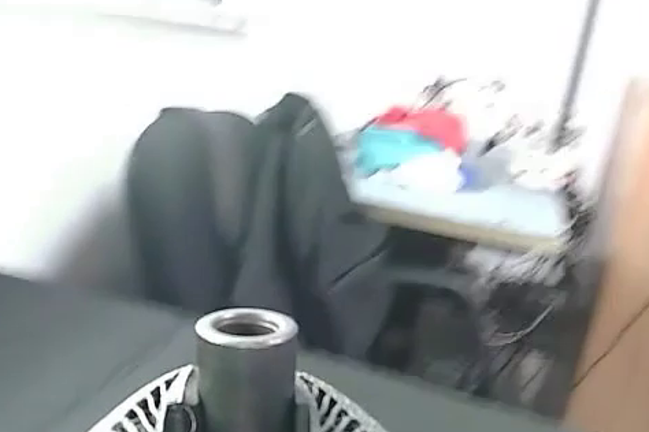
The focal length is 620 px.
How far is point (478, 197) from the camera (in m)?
0.92
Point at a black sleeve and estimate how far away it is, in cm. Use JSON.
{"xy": [244, 427], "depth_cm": 11.9}
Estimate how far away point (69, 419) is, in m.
0.40
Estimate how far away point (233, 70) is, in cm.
109.0
